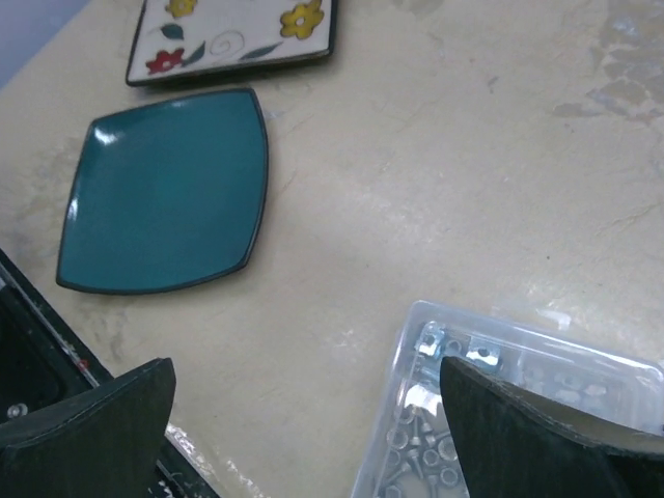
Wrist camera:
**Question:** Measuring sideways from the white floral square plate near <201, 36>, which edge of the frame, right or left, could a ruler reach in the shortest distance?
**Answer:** Left.

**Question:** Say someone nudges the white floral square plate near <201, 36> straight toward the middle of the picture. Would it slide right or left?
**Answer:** Right.

